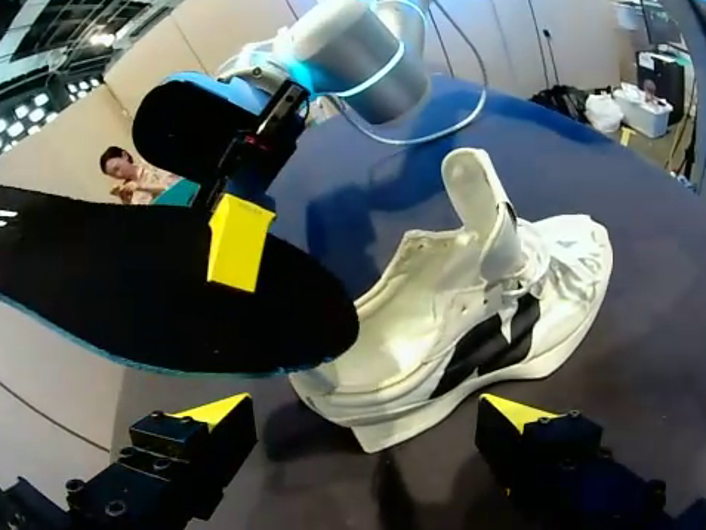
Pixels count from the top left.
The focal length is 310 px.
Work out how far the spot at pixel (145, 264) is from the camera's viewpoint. Roughly 102 millimetres.
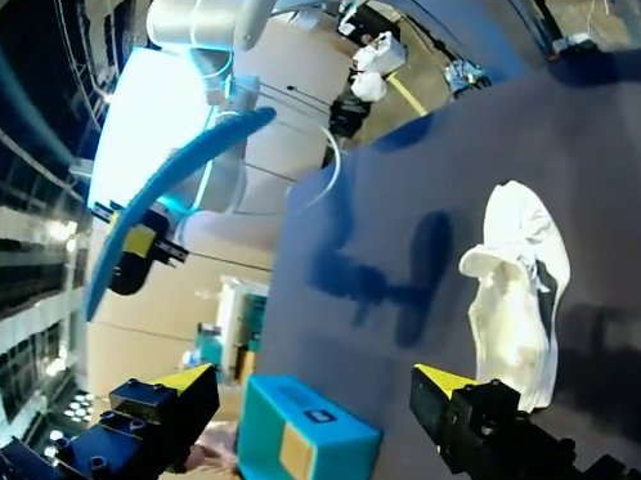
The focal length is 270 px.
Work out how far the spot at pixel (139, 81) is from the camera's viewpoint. Roughly 1118 millimetres.
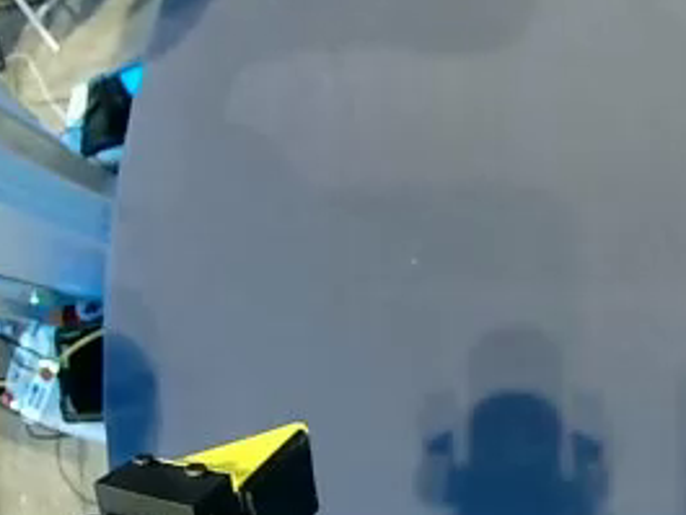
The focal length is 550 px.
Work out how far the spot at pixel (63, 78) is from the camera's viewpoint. Roughly 1759 millimetres.
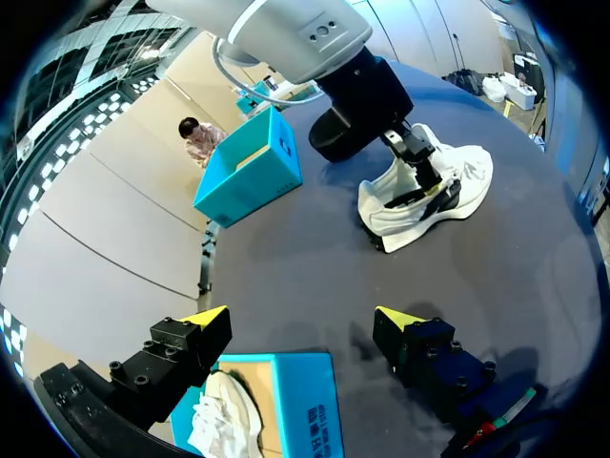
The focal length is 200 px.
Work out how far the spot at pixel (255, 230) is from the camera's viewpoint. Roughly 540 millimetres.
